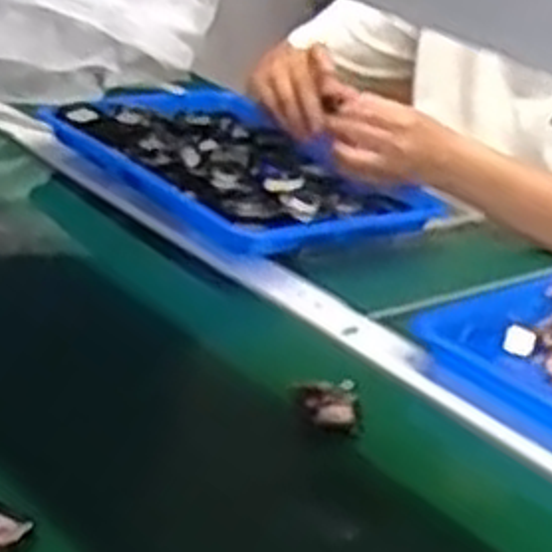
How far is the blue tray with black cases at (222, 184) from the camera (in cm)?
116.9
